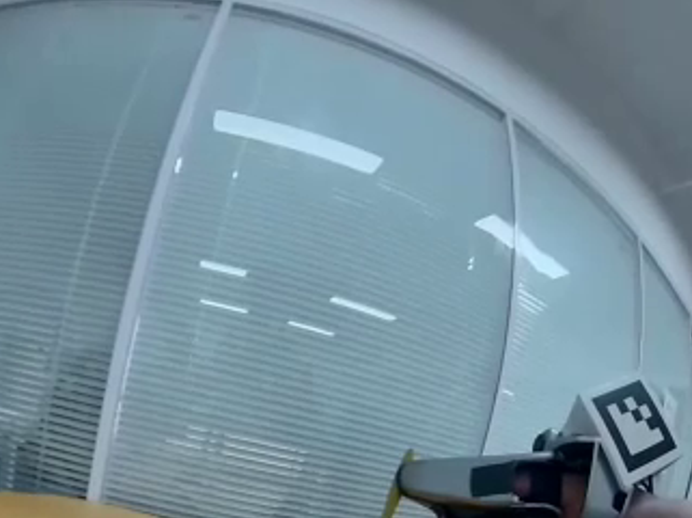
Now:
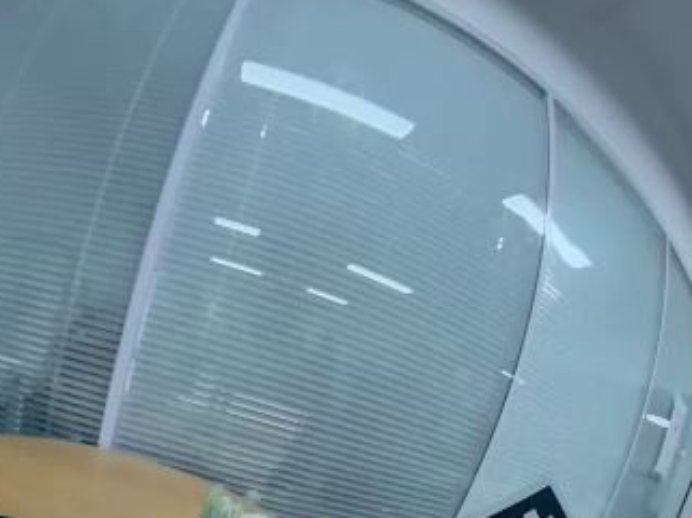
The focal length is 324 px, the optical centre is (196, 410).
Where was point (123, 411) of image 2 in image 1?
[112, 456]
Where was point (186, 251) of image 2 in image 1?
[168, 294]
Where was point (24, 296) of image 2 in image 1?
[12, 348]
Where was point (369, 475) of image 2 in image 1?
[366, 505]
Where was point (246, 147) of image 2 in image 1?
[220, 190]
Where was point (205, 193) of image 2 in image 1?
[185, 235]
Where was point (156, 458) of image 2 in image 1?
[149, 502]
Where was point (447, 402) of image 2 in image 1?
[438, 425]
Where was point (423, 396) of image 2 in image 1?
[414, 421]
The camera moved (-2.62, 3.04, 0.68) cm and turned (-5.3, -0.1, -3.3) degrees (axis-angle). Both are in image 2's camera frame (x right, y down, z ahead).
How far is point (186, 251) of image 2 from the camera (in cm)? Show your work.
Match in image 1: (168, 294)
Lens distortion: too large to triangulate
Estimated depth ≈ 71.7 cm
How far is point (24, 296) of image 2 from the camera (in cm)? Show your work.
Match in image 1: (12, 348)
Lens distortion: too large to triangulate
Estimated depth ≈ 74.2 cm
